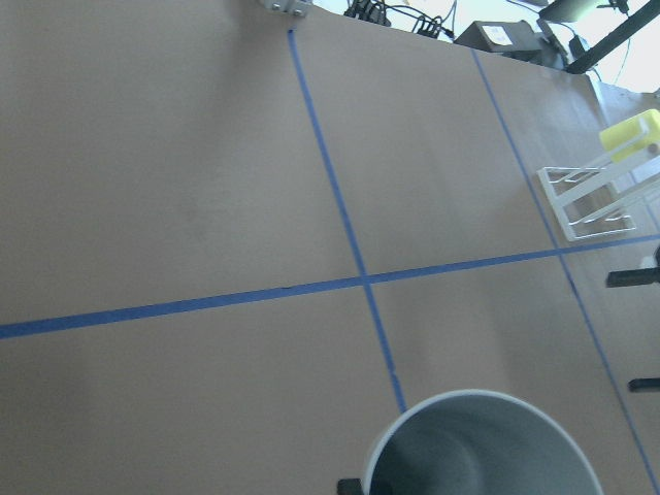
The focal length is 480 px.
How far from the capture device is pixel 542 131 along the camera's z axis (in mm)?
884

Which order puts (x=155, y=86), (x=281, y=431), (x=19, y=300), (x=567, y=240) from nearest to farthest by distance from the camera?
1. (x=19, y=300)
2. (x=281, y=431)
3. (x=155, y=86)
4. (x=567, y=240)

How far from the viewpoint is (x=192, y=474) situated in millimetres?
359

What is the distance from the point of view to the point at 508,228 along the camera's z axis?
70.5cm

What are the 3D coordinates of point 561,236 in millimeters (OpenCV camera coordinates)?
(373, -22, 775)

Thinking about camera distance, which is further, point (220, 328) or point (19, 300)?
point (220, 328)

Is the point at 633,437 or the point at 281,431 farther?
the point at 633,437

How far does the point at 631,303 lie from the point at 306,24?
0.69 metres

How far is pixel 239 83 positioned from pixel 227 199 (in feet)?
0.51

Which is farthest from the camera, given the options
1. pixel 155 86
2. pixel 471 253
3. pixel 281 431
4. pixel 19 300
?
pixel 471 253

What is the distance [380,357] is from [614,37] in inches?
43.31

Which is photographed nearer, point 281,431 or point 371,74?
point 281,431

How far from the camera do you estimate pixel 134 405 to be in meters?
0.36

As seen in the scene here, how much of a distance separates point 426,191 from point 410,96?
164 mm

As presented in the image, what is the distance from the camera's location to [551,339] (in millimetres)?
656

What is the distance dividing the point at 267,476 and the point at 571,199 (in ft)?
2.10

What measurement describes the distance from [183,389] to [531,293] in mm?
496

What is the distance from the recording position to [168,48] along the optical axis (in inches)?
19.94

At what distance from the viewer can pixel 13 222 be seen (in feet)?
1.19

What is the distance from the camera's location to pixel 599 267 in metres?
0.80

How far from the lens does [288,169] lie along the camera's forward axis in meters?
0.53

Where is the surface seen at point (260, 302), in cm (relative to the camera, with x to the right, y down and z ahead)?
(-6.5, 4.9, 44.5)

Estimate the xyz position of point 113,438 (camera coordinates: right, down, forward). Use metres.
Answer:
(-0.155, 0.135, 0.342)
